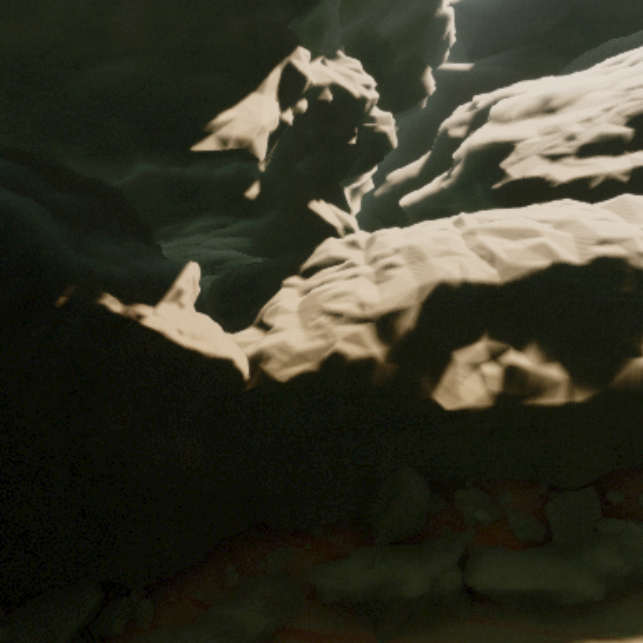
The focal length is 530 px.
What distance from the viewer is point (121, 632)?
448 inches

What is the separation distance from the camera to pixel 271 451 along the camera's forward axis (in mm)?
12217

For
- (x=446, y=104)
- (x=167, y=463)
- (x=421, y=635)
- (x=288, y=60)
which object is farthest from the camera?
(x=446, y=104)

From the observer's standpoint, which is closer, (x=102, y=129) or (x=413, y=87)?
(x=102, y=129)

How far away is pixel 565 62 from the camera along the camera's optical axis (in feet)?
131

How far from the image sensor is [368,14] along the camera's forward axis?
26878 millimetres

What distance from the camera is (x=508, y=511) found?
11372mm

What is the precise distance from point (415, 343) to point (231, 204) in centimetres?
663

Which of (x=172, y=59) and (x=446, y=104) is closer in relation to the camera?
(x=172, y=59)

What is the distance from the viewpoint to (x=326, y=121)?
1688 cm

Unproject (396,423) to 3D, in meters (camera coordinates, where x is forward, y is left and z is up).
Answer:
(11.57, -1.61, -2.10)

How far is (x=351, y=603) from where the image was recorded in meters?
10.8

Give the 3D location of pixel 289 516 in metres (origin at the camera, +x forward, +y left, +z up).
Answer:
(12.80, 0.69, -4.36)

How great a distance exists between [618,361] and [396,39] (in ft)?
83.7

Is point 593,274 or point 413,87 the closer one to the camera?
point 593,274

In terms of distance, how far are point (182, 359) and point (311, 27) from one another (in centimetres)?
1190

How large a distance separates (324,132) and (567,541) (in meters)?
13.6

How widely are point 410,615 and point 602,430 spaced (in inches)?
211

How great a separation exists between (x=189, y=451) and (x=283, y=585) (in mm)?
3353

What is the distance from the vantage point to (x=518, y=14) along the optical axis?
45.0m

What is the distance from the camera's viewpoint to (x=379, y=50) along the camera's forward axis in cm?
2808

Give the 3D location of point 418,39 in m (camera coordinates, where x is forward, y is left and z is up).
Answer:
(30.31, -5.86, 17.09)

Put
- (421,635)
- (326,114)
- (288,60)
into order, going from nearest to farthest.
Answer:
(421,635), (288,60), (326,114)
